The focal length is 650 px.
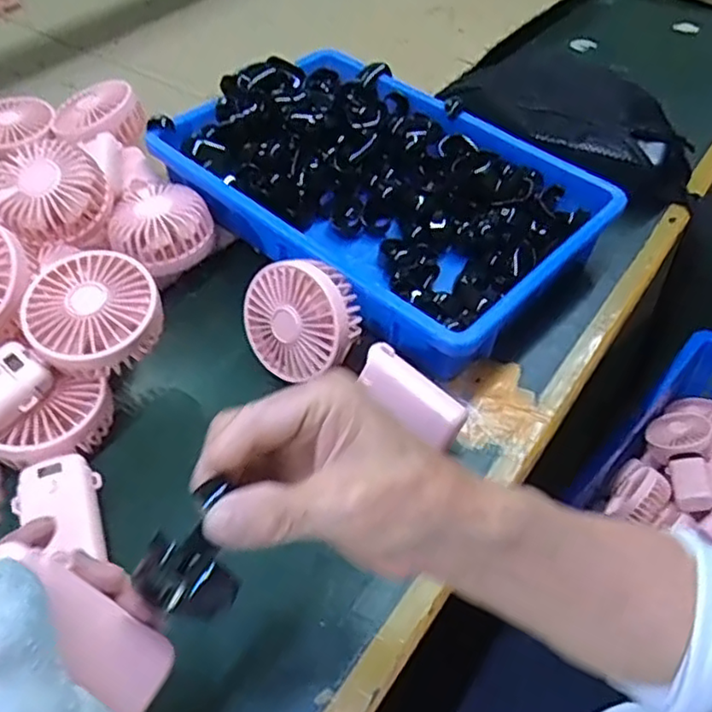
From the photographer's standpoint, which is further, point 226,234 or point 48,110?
point 48,110

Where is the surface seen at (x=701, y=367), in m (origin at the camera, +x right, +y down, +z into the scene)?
(0.533, 0.018, 1.003)

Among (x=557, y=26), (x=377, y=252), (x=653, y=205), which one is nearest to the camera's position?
(x=377, y=252)

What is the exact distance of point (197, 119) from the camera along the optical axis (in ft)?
1.96

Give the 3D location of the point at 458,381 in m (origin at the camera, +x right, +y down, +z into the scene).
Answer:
(0.079, 0.019, 0.498)

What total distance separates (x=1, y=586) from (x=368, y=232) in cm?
42.4

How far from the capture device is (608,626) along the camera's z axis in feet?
1.11

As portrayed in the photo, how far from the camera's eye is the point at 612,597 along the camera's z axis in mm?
329

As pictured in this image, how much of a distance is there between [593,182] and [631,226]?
0.267 feet

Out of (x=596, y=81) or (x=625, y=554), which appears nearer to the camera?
(x=625, y=554)

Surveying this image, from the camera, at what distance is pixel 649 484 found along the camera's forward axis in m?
0.83

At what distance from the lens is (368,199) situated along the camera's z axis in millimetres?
609

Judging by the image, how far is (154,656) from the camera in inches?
11.06

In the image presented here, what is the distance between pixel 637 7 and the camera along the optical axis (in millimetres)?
925

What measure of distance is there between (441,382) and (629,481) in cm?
48.5

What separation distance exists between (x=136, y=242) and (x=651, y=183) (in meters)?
0.47

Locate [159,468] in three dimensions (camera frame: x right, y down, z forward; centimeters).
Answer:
(-14.8, 8.4, 48.7)

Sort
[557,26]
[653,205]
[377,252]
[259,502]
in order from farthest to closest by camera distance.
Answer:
1. [557,26]
2. [653,205]
3. [377,252]
4. [259,502]

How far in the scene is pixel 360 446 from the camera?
0.27 m

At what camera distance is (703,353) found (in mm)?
966

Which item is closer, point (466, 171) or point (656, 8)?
point (466, 171)

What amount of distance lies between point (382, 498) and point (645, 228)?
486 millimetres

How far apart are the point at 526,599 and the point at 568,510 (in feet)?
0.16
